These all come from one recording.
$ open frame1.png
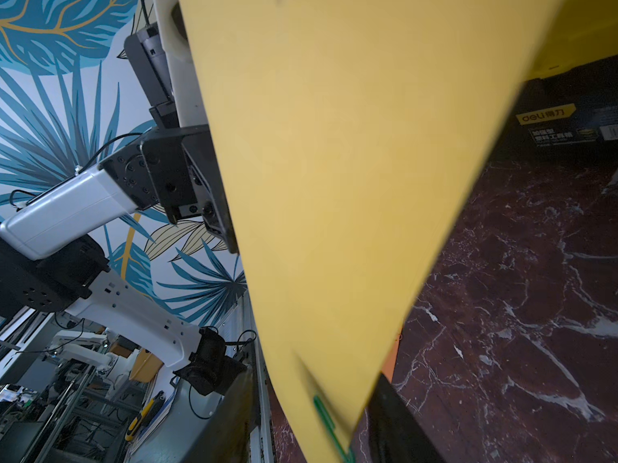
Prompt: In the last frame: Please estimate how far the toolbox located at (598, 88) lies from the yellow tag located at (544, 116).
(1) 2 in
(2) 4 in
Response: (1) 2 in

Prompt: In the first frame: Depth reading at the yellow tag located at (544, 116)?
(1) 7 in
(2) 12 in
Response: (2) 12 in

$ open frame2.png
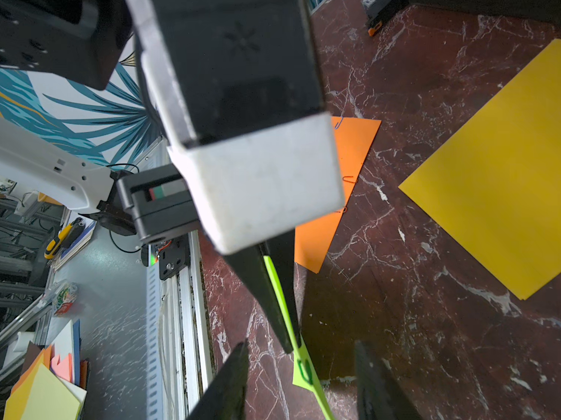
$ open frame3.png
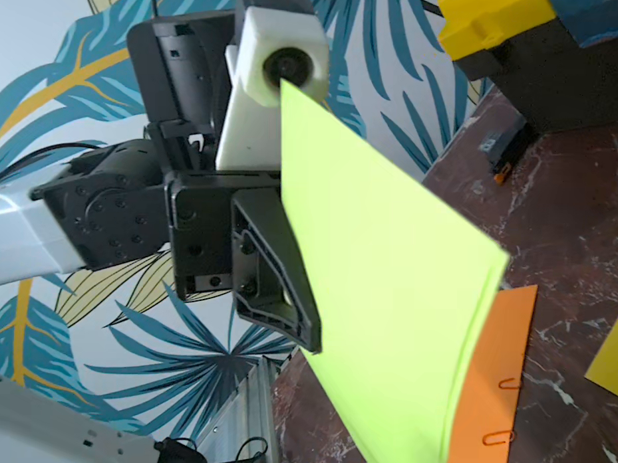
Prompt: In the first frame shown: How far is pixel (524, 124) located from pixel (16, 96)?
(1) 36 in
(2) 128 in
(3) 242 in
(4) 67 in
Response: (1) 36 in

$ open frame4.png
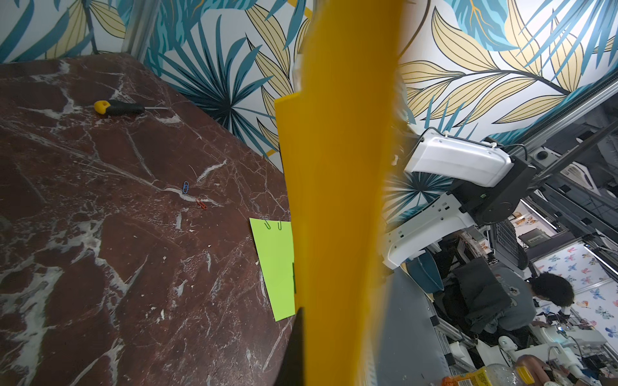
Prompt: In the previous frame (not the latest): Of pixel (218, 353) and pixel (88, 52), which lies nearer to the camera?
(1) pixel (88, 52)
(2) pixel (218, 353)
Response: (1) pixel (88, 52)

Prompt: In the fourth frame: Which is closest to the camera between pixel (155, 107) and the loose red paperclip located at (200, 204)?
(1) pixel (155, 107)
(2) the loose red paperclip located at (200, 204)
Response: (2) the loose red paperclip located at (200, 204)

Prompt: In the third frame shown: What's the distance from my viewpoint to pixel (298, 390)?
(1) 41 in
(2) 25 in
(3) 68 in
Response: (2) 25 in

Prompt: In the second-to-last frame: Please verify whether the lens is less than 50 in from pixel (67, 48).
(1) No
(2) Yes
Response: (2) Yes

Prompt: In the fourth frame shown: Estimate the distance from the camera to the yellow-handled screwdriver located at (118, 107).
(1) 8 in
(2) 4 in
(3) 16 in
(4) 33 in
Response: (3) 16 in

